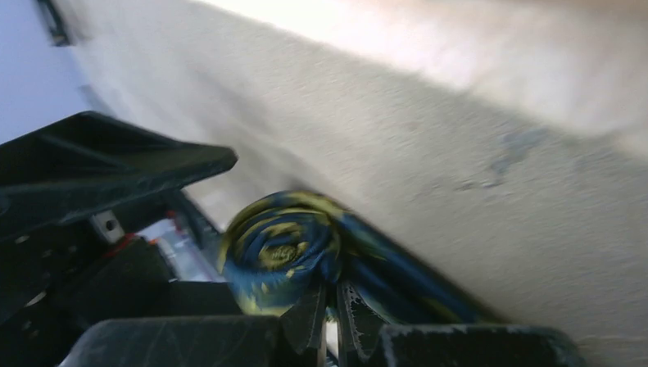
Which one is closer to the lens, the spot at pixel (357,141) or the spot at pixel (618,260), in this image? spot at pixel (618,260)
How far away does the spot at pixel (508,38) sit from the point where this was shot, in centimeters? 6.7
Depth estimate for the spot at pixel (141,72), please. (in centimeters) 29.9
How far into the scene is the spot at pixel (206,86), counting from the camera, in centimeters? 20.2
